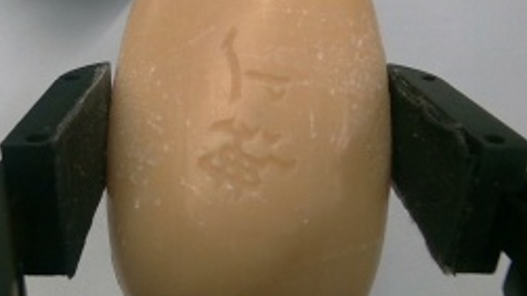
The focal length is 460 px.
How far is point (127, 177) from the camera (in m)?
0.083
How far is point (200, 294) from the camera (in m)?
0.076
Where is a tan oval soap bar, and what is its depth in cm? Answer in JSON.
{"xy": [248, 139], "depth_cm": 7.7}
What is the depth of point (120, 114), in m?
0.087
